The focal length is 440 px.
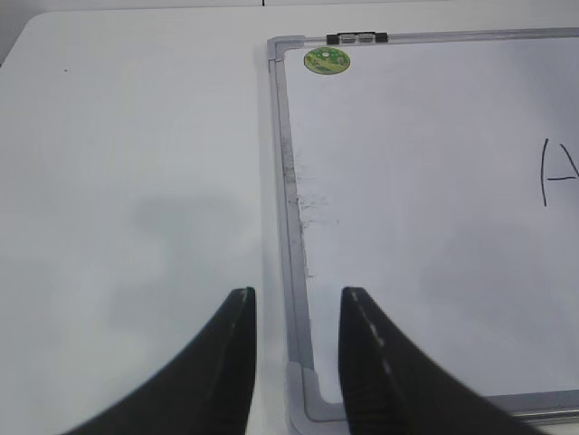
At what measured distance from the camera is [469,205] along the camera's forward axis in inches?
15.54

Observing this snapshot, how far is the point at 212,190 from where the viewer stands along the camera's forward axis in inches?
16.14

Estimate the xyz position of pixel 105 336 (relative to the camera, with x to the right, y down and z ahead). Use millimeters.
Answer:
(-133, 96, 323)

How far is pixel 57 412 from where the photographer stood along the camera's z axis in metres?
0.291

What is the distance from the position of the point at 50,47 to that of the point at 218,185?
0.317 metres

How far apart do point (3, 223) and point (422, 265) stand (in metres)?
0.354

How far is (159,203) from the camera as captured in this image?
1.312 feet

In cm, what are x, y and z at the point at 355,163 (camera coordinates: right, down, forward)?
(6.3, -3.8, 42.7)

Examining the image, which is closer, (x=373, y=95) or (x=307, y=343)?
(x=307, y=343)

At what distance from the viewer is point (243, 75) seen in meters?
0.516

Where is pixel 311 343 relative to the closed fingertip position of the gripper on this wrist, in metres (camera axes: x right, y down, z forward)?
(0.013, 0.064, 0.196)

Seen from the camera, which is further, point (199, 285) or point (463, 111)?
point (463, 111)

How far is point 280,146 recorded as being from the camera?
1.455 feet

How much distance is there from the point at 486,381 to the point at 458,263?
9.1cm

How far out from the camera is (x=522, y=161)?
0.427 metres

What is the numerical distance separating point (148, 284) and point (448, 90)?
372 mm

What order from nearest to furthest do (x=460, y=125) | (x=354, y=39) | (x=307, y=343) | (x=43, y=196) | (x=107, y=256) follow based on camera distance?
(x=307, y=343) → (x=107, y=256) → (x=43, y=196) → (x=460, y=125) → (x=354, y=39)

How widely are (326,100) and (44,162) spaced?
290mm

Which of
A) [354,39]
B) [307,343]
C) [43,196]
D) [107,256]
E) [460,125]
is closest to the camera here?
[307,343]

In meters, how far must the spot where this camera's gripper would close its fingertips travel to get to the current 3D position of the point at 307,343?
0.206

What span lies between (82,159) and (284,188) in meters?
0.199

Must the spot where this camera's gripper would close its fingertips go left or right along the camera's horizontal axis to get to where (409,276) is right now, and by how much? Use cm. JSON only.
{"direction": "right", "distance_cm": 9.1}

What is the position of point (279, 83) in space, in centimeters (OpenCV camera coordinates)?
(-1.2, -13.4, 50.4)

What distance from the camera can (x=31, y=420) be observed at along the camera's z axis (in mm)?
288

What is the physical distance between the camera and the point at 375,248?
36.7 centimetres

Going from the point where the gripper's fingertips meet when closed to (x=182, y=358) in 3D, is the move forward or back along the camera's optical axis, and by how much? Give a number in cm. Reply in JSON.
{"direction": "back", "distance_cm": 3.7}

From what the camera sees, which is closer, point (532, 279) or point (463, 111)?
point (532, 279)
